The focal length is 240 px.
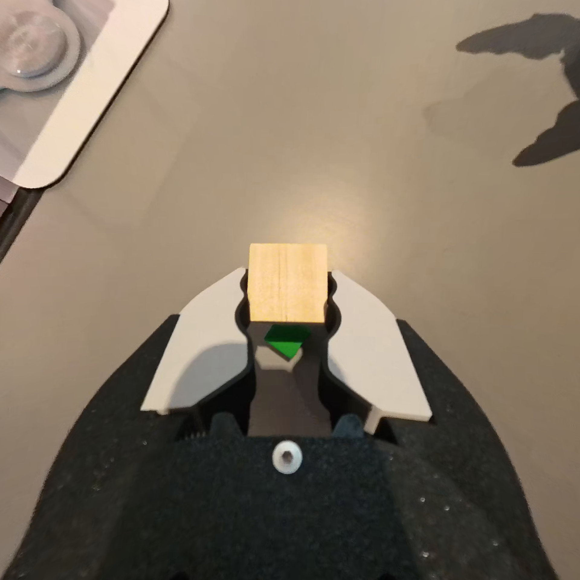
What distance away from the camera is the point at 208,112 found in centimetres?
21.6

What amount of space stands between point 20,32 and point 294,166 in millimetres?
268

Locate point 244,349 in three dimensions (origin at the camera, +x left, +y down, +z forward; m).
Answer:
(0.014, 0.019, 0.078)

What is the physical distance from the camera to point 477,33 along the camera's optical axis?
0.216 m

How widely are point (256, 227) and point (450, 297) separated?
16.8 centimetres

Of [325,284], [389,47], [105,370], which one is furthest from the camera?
[389,47]

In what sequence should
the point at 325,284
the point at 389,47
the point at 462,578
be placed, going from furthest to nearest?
1. the point at 389,47
2. the point at 325,284
3. the point at 462,578

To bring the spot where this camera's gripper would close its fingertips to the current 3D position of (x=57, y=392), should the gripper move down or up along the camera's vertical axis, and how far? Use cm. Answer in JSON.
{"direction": "down", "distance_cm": 9.2}

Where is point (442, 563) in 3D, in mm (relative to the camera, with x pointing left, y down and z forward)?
(-24, 43, 38)

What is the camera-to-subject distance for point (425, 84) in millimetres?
213

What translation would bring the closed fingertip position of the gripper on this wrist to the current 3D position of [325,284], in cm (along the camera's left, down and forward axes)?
(-1.8, 0.7, -2.7)

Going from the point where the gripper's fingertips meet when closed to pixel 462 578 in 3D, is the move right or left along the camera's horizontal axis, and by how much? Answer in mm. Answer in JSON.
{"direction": "right", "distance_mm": 27}

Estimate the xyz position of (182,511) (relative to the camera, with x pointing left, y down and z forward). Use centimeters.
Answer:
(1.9, 3.8, 4.2)

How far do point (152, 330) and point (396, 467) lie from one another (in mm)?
201

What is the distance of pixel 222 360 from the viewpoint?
0.243ft

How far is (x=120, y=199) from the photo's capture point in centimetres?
21.0

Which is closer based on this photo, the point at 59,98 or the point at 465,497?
the point at 465,497

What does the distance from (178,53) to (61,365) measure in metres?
0.289

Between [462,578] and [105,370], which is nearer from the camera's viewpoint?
[462,578]

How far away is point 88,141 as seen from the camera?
0.216 meters

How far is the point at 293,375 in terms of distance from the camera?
0.192 meters

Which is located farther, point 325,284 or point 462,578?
point 325,284

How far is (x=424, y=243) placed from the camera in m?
0.200

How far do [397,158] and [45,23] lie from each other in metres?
0.330

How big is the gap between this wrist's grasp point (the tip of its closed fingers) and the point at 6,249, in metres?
0.251

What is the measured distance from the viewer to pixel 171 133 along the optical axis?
21.4 centimetres

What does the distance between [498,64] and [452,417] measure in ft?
1.013
